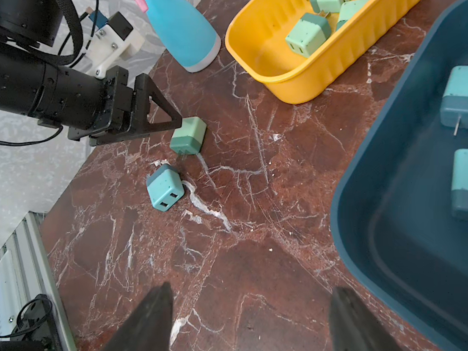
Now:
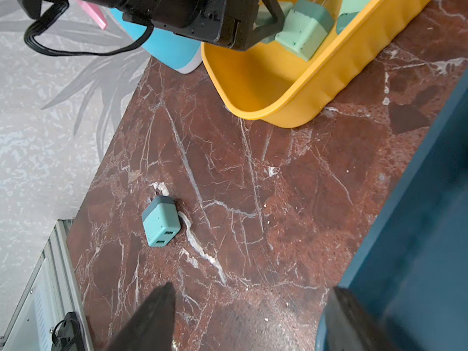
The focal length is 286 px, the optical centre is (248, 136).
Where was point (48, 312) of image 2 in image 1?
[7, 302]
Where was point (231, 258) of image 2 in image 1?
[236, 208]
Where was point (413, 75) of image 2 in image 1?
[387, 63]
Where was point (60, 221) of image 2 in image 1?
[31, 213]
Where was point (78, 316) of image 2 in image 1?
[50, 298]
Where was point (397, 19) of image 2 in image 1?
[382, 24]
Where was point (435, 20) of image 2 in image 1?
[401, 30]
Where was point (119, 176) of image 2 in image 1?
[114, 160]
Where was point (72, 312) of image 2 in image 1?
[44, 294]
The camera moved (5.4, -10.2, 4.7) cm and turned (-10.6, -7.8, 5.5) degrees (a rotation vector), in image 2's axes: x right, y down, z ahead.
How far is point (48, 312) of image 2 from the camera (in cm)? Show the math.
In image 1: (7, 302)
Lens distortion: small, but non-square pixels can throw off triangulation
Depth ~ 51.9 cm
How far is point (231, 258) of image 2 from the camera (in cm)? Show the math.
In image 1: (236, 208)
Lens distortion: small, but non-square pixels can throw off triangulation
Depth ~ 29.3 cm
